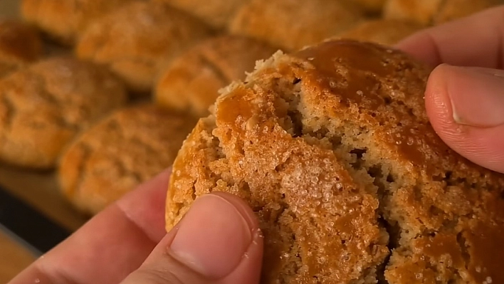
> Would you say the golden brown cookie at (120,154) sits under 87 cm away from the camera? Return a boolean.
true
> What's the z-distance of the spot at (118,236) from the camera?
~34.5 cm
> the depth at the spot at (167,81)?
~46.5 cm
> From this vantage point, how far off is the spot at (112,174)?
~41.0 cm
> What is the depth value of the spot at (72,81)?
~45.8 cm
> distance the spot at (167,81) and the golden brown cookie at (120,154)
~6.5 cm
